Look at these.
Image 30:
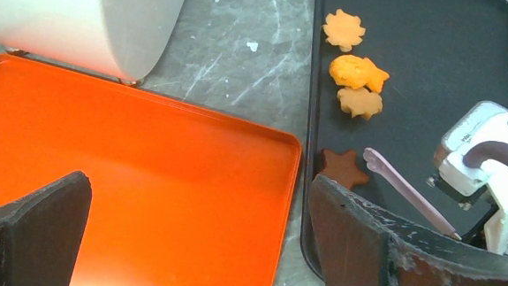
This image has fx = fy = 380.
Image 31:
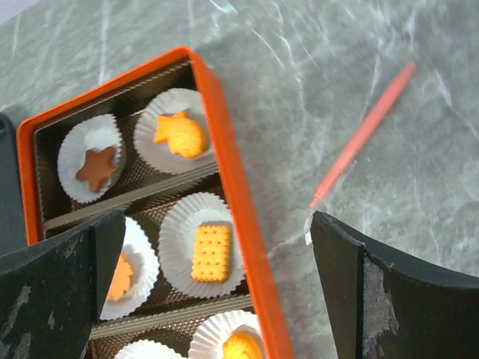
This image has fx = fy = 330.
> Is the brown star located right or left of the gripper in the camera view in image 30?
right
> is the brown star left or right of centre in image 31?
left
